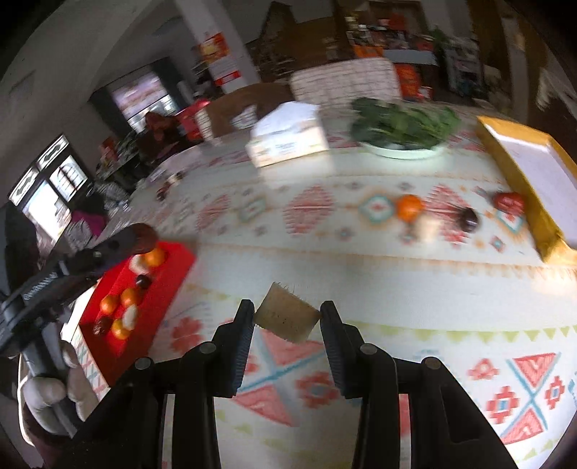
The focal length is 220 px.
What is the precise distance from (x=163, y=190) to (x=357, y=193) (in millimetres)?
537

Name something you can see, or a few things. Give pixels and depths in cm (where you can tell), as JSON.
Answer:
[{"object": "dark plum", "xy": [468, 218], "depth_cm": 16.4}, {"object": "yellow tray", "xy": [512, 173]}, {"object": "red fruit", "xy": [508, 202]}, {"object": "tissue box", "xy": [286, 139], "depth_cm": 35.3}, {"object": "pale fruit", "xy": [427, 225], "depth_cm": 17.5}]

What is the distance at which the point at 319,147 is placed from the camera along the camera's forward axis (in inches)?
14.18

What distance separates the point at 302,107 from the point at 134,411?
1.475 ft

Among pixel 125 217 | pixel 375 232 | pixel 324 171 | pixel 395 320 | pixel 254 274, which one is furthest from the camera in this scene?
pixel 125 217

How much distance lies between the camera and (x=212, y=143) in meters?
0.697

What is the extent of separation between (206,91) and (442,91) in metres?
3.265

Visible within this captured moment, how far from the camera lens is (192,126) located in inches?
90.47

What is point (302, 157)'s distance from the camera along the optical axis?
38.2 cm

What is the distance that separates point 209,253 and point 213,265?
27 mm

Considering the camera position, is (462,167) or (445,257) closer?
(445,257)

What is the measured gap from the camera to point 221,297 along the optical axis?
24.2 centimetres

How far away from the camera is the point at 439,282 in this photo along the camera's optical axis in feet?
0.533

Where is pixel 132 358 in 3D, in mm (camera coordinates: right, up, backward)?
(-192, -137, -204)

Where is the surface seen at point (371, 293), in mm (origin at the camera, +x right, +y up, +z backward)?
(76, -39, -184)

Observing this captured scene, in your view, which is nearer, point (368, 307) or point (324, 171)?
point (368, 307)

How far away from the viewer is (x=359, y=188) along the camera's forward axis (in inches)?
10.86

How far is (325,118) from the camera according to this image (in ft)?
1.602
